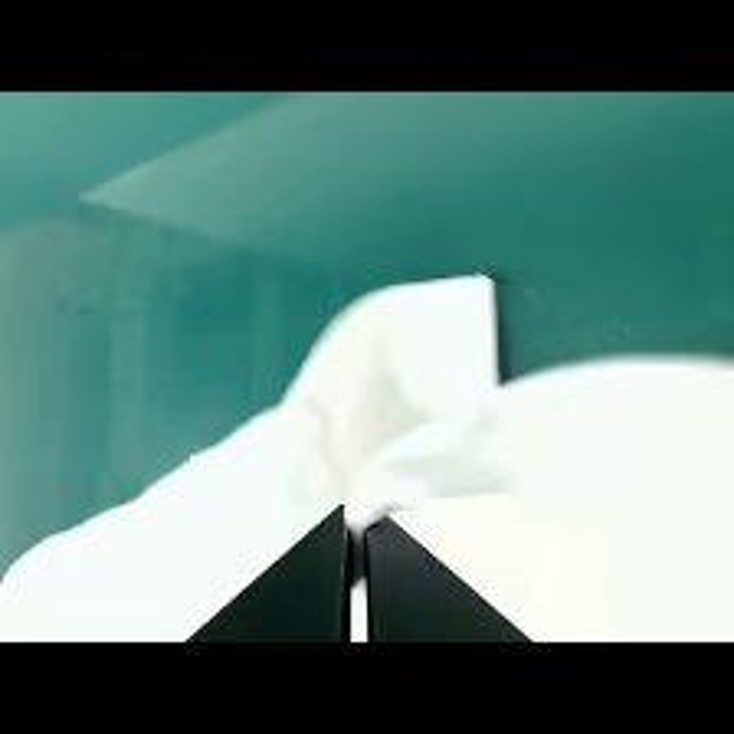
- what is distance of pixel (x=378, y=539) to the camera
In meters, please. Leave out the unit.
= 0.143
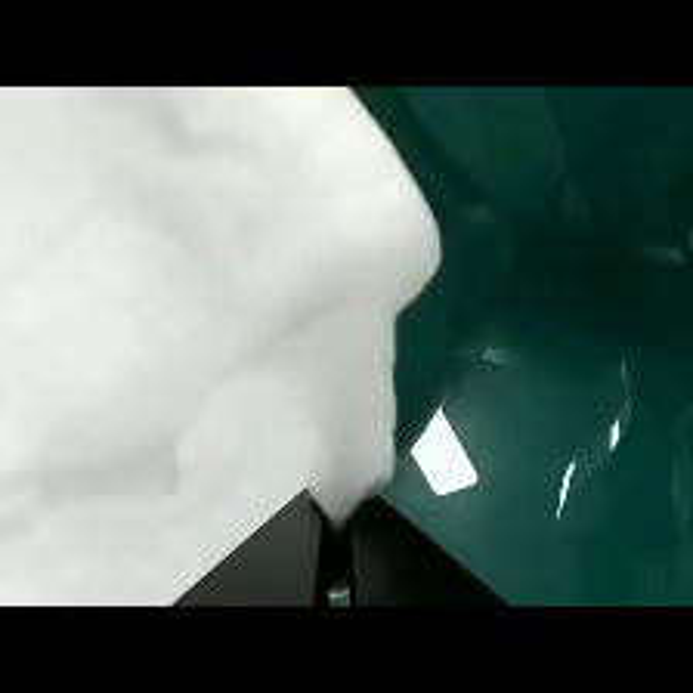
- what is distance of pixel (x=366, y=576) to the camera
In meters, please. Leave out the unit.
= 0.114
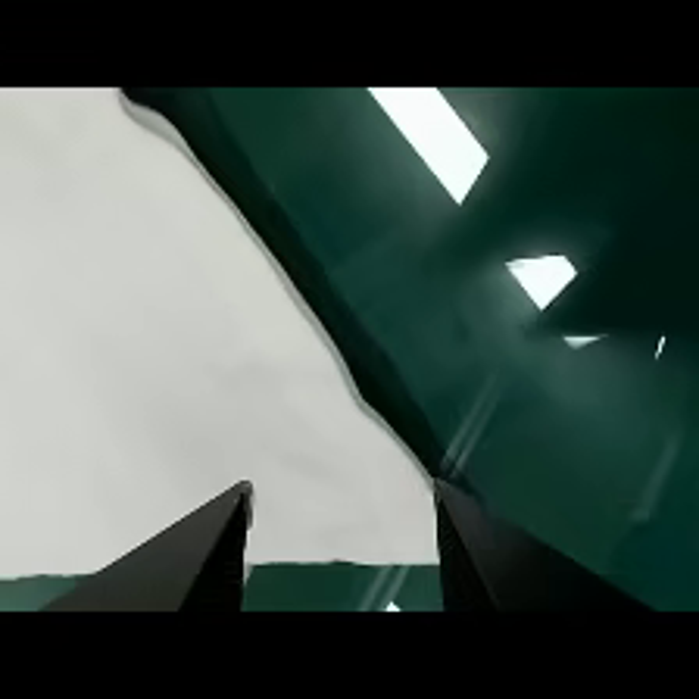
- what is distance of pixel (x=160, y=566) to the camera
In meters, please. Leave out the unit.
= 0.120
